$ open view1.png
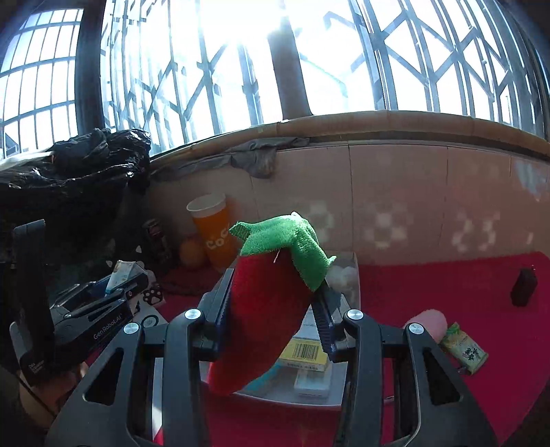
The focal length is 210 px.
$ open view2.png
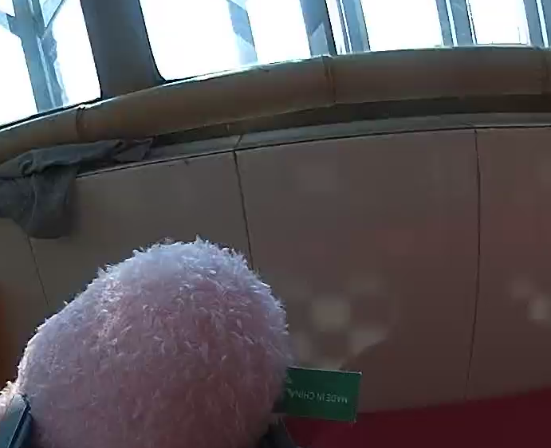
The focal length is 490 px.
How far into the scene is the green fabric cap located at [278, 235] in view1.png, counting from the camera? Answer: 89 mm, roughly.
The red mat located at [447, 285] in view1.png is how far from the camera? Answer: Around 294 mm.
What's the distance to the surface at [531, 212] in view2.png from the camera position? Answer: Approximately 388 mm.
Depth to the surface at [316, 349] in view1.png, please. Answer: 217 mm.
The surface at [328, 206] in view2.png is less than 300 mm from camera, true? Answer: No.
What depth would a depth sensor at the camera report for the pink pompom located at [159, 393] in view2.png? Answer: 90 mm or so.
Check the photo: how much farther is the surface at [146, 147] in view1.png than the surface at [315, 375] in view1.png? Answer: I'd say 256 mm.
